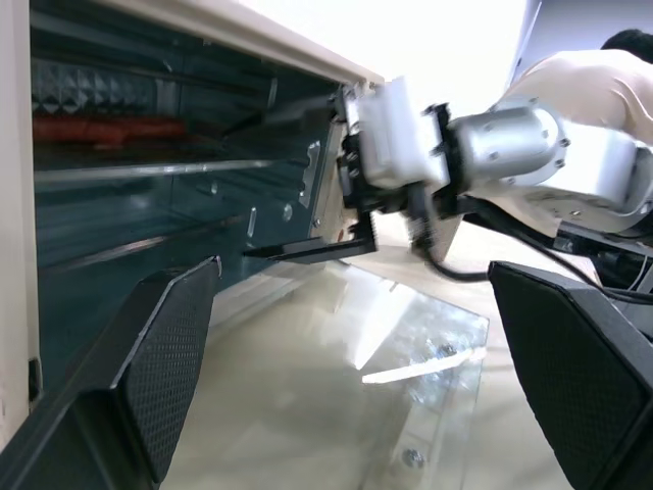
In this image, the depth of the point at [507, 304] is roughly 0.092 m.
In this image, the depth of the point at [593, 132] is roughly 0.233 m.
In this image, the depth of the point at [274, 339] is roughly 0.302 m.
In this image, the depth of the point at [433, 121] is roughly 0.204 m.
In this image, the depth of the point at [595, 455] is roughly 0.063 m.
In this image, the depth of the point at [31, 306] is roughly 0.134 m.
